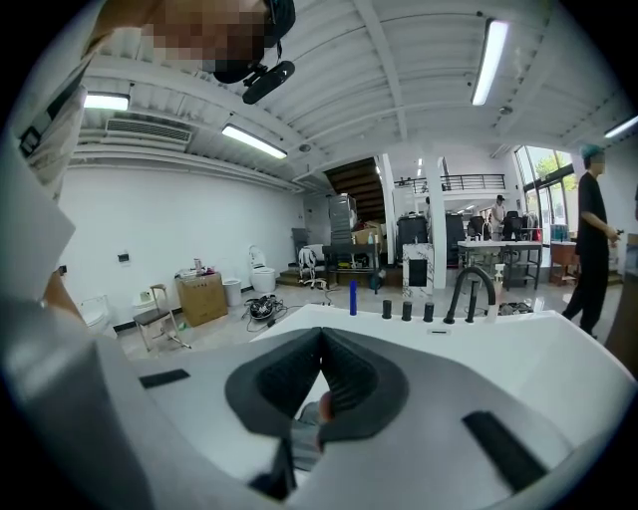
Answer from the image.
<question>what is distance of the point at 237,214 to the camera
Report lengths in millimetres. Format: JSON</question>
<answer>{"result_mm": 2938}</answer>
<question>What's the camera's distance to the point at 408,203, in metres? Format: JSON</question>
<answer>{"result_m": 3.614}</answer>
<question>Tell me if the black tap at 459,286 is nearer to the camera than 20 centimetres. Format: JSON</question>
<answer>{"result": false}</answer>
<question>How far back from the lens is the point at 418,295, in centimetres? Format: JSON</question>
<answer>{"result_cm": 209.2}</answer>
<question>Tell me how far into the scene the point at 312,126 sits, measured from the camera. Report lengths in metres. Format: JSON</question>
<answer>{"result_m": 2.040}</answer>
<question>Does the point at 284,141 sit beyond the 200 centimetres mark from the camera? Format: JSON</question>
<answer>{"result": true}</answer>
